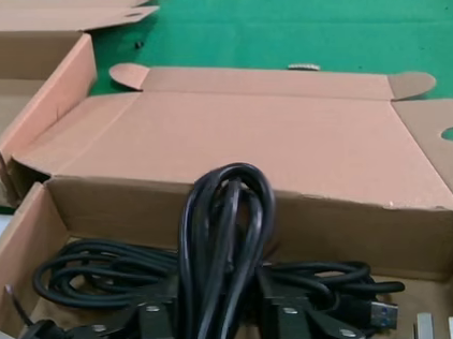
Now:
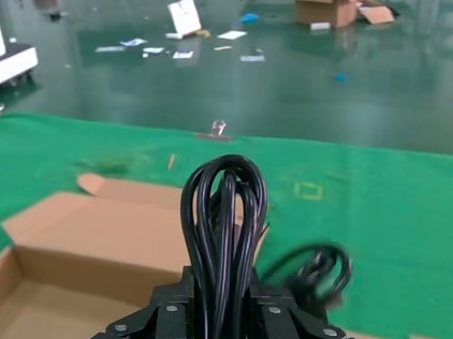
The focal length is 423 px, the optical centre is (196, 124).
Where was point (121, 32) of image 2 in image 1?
out of view
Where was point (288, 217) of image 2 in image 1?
[181, 2]
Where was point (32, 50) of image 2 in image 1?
out of view
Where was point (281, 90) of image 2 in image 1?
out of view
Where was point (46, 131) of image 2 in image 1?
out of view
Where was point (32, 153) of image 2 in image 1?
out of view
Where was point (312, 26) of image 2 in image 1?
out of view
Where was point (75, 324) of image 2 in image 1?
out of view
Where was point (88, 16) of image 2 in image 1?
out of view
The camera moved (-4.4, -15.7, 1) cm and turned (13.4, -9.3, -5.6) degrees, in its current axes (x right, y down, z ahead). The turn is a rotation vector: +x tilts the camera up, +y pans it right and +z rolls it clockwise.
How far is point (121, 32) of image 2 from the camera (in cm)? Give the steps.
Match in image 1: out of view, so can't triangulate
Estimated depth ≈ 478.5 cm
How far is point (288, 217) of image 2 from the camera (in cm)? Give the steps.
Match in image 1: (181, 2)
Lens distortion: small
Corrected for the turn = (181, 2) rotated by (-13.4, 9.3, 5.6) degrees = (256, 106)
Parallax in y = 106 - 217 = -111 px
Pixels from centre = 106 - 124 = -18 px
Depth = (focal length · move down - pixels from centre · move ahead) / parallax = (423 · (-15.7) - (-18) · 1) / (-111) = (-6641.1 - (-18)) / (-111) = -6623.1 / (-111) = 59.7 cm
